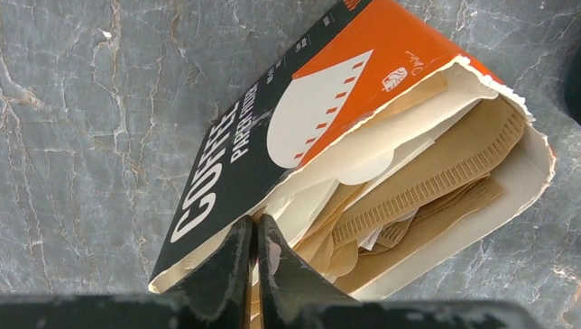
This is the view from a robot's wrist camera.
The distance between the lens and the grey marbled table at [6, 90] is 24.0 cm.
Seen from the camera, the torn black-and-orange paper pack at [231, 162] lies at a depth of 16.8 cm.
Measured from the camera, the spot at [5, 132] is 25.7 cm away.
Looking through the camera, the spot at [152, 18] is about 21.8 cm away.
